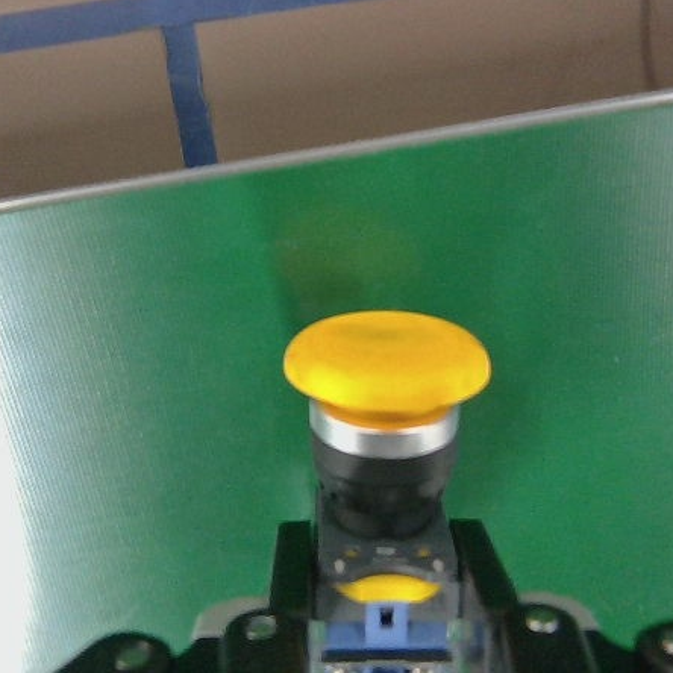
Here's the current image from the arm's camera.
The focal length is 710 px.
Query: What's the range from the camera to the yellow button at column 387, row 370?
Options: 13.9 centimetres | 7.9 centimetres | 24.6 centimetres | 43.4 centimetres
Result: 13.9 centimetres
